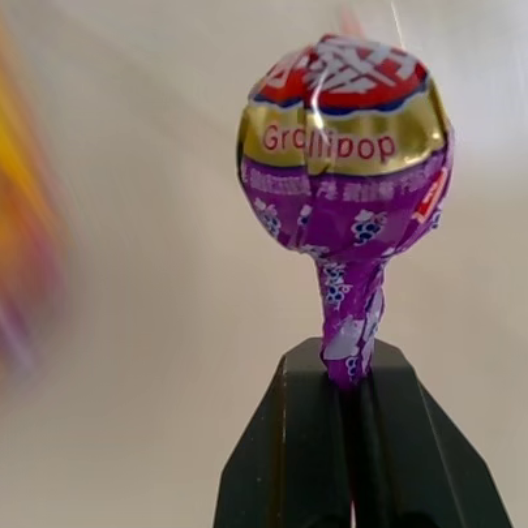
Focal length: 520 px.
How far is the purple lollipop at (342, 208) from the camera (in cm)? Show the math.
Physical span ≈ 2.5 cm
Edges: (276, 239), (452, 157)
Span in the image = √((452 - 276)² + (239 - 157)²) = 194 px
Distance from the camera = focal length × physical span / span in the image = 520 × 2.5 / 194 = 6.7 cm
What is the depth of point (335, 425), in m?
0.069
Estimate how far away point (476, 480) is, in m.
0.064
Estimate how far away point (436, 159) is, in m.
0.065
